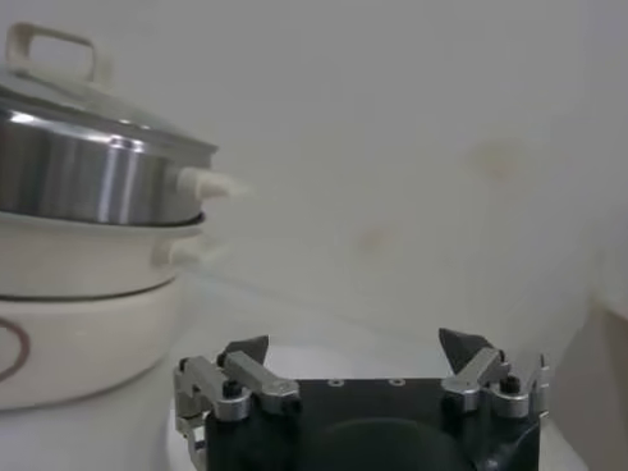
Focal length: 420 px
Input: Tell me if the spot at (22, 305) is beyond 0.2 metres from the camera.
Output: Yes
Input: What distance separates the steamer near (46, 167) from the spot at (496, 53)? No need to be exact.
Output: Approximately 0.63 metres
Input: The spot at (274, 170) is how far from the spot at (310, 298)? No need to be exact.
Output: Approximately 0.22 metres
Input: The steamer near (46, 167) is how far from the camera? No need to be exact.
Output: Approximately 0.27 metres
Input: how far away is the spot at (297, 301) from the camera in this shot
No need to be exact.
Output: Approximately 0.72 metres
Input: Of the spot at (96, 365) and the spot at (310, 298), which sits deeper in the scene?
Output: The spot at (310, 298)
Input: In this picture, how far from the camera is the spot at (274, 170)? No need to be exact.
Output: Approximately 0.71 metres
